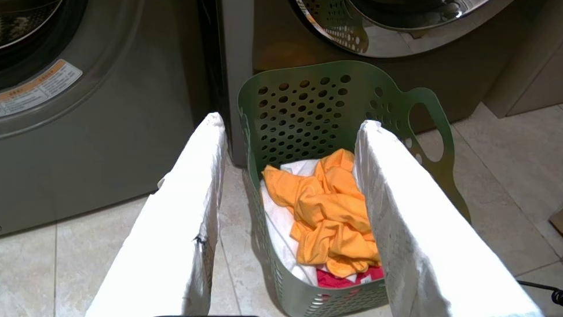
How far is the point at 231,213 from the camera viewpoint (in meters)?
0.817

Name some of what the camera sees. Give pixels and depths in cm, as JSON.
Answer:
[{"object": "mustard-yellow garment", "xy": [332, 213], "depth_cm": 63.7}, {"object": "basket", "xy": [292, 295], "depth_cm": 55.3}]

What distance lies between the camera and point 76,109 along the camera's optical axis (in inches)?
22.45

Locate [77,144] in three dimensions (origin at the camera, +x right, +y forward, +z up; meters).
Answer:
(-0.353, 0.624, 0.025)

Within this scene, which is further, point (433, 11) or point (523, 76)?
point (523, 76)

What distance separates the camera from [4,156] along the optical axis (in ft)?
1.903

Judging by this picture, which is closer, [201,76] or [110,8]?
[110,8]

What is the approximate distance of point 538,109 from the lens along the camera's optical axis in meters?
1.064

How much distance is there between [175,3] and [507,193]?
0.830 meters

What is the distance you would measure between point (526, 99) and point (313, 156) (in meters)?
0.594

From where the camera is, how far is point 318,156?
0.855 m

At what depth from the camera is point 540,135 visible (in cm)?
101.5

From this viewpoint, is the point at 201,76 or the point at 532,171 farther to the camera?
the point at 532,171

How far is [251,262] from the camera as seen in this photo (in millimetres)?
757

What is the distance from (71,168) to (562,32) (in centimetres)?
104.0

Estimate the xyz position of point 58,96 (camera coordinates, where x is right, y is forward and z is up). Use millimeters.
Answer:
(-342, 548, 95)

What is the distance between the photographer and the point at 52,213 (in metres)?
0.729

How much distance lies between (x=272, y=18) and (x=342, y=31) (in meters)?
0.122
